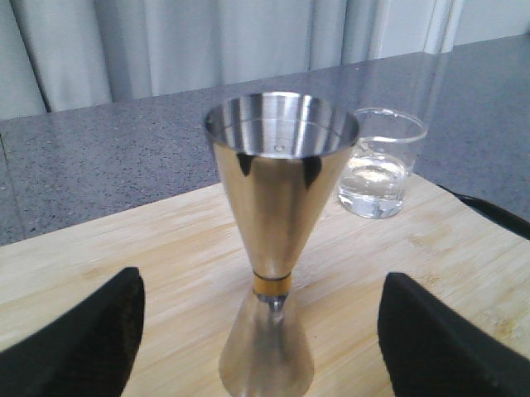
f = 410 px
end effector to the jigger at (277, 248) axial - 1.9 cm.
